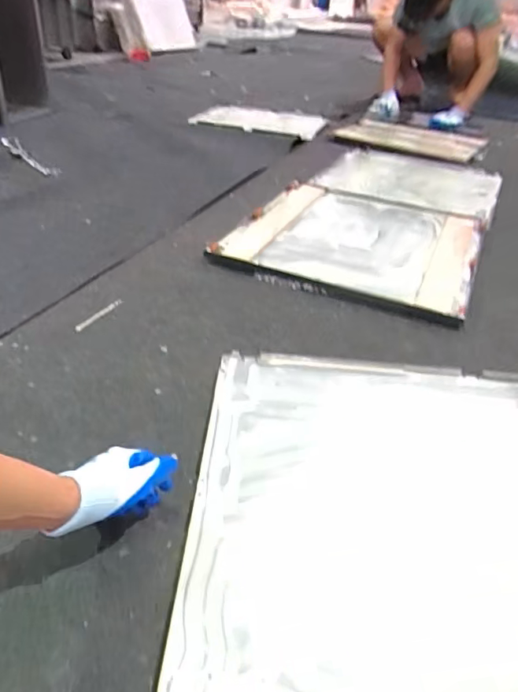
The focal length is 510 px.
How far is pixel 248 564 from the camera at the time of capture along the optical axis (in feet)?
1.85

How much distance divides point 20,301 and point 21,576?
1.885 feet

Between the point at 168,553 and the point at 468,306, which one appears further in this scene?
the point at 468,306

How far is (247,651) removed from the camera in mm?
494

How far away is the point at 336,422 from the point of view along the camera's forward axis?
765 millimetres

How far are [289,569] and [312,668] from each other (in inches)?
3.97

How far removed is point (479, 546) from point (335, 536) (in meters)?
0.18

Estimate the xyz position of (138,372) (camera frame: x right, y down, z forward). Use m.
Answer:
(-0.194, 0.042, 0.823)

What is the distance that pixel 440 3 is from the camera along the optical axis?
211.2cm

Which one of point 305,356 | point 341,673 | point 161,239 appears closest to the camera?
point 341,673

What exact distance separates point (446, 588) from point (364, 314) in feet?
1.78

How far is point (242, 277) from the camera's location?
3.591 feet

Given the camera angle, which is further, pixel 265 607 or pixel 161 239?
pixel 161 239

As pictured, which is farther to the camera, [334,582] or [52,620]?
[334,582]

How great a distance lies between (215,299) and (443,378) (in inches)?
17.82

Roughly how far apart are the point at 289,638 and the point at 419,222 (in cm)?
113.6

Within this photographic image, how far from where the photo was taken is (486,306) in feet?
3.29

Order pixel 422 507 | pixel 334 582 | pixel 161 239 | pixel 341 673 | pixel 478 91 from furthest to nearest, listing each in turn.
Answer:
pixel 478 91 → pixel 161 239 → pixel 422 507 → pixel 334 582 → pixel 341 673

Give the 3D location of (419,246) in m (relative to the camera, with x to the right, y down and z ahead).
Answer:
(0.390, -0.241, 1.243)

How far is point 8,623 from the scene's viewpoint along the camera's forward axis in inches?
19.81

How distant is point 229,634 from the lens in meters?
0.51

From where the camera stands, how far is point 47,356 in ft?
2.76

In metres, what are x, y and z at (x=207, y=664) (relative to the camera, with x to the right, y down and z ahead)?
(-0.049, 0.299, 0.483)
